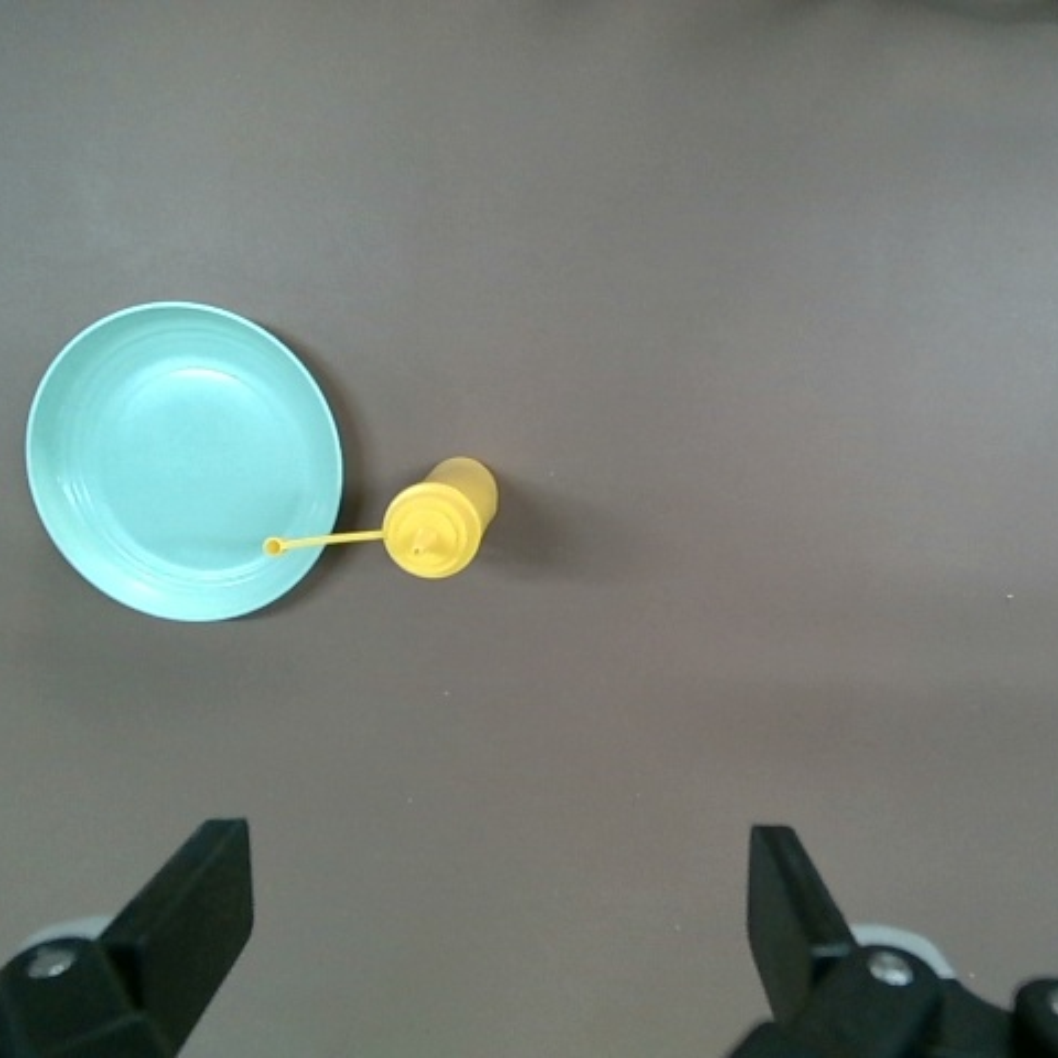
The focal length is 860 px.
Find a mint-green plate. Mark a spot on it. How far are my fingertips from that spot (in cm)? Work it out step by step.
Where the fingertips would meet: pixel (507, 843), depth: about 16.4 cm
Mint-green plate: pixel (184, 446), depth: about 54.6 cm
Forward = object depth - fingertip depth = 54.6 - 16.4 = 38.2 cm
Right of the fingertips: about -23.3 cm
Down from the fingertips: about -11.5 cm
Distance = sqrt(forward^2 + right^2 + down^2) = sqrt(38.2^2 + (-23.3)^2 + (-11.5)^2) = 46.2 cm
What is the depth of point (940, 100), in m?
0.511
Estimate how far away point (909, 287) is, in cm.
53.0
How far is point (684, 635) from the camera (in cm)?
56.8
